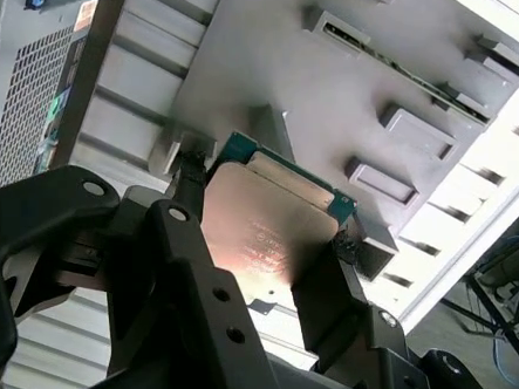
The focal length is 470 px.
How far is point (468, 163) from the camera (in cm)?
37.3
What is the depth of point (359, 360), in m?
0.105
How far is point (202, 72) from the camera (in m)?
0.331
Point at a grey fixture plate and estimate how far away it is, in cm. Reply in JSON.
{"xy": [261, 57], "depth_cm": 32.5}
